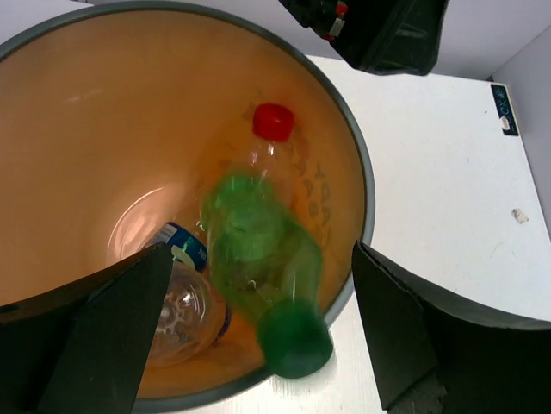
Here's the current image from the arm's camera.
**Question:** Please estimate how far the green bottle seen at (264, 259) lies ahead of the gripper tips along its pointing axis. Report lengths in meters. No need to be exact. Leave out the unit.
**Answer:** 0.02

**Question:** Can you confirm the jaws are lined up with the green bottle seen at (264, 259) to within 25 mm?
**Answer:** no

